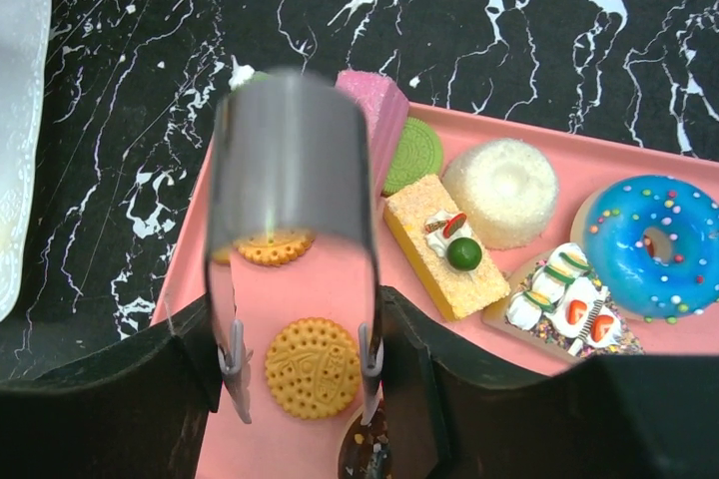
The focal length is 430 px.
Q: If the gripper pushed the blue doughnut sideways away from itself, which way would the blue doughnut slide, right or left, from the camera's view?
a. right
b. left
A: a
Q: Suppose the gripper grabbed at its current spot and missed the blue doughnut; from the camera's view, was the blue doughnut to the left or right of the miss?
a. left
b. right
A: b
